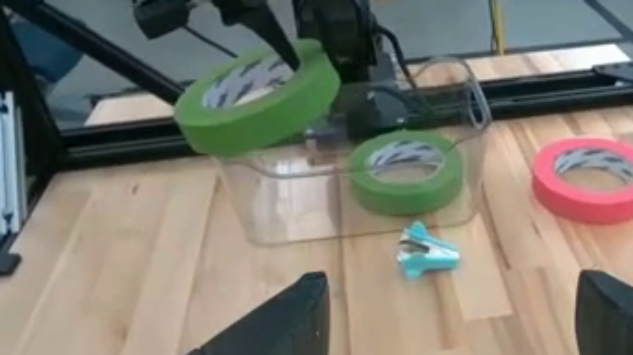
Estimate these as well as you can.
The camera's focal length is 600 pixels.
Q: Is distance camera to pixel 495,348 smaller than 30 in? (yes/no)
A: yes
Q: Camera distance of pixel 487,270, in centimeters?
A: 51.5
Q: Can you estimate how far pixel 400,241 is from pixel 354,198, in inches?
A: 2.3
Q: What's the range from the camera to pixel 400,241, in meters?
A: 0.541
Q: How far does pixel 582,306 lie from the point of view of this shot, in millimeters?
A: 98
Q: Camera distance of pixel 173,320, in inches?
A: 20.7
